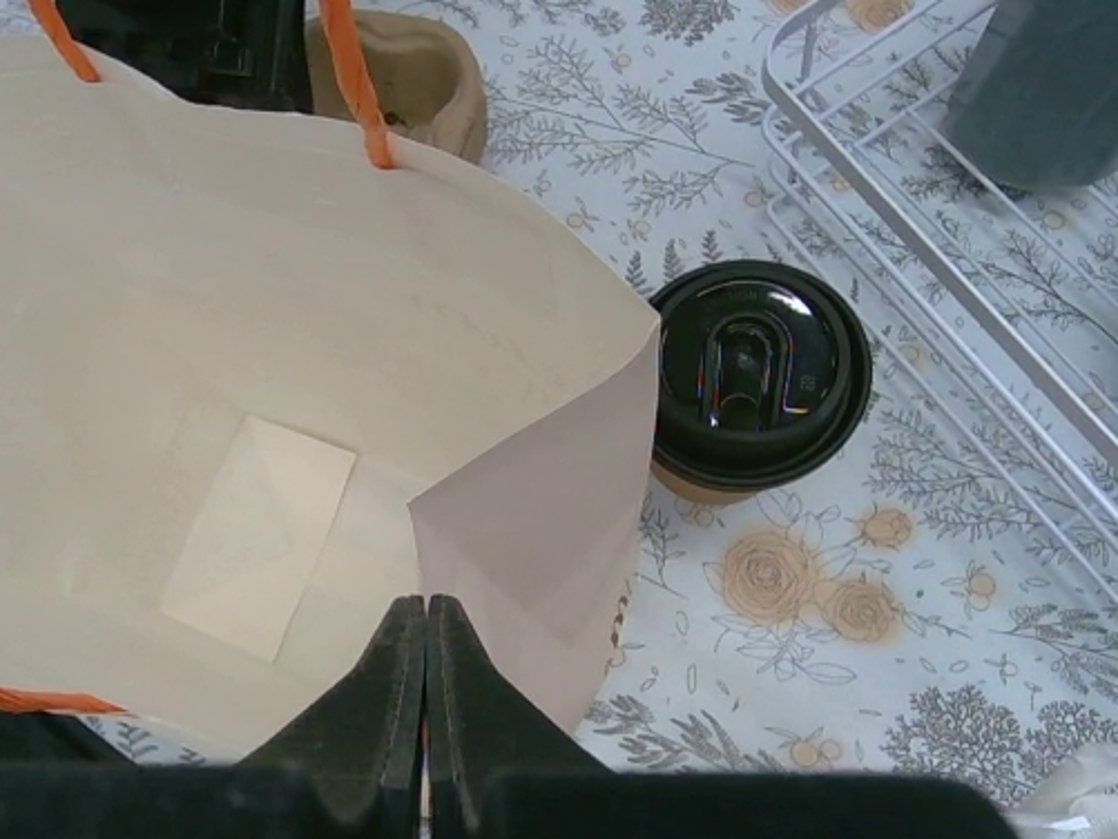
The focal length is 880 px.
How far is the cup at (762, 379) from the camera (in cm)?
33.0
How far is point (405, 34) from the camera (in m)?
0.40
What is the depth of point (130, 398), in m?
0.33
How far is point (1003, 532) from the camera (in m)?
0.38
